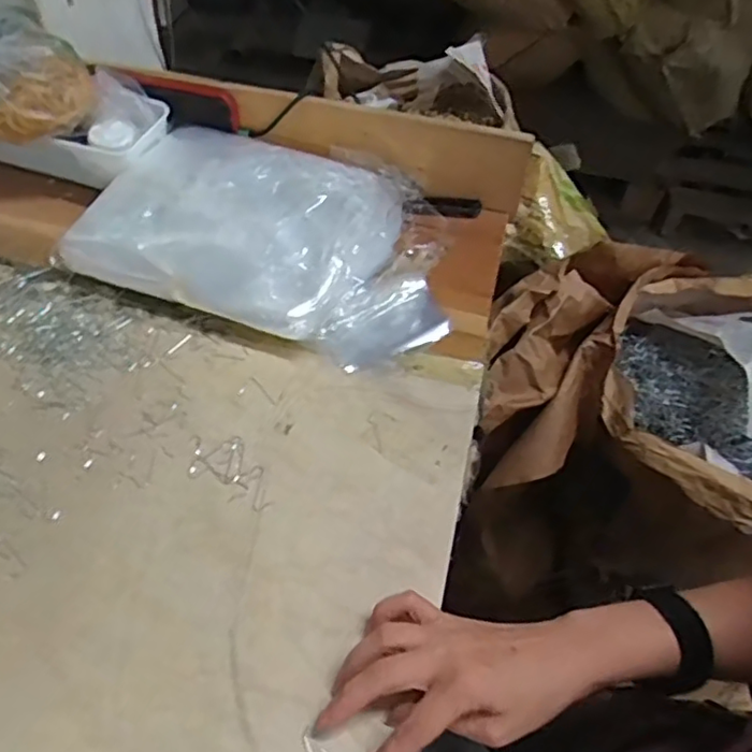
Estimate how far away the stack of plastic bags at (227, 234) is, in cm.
61.5
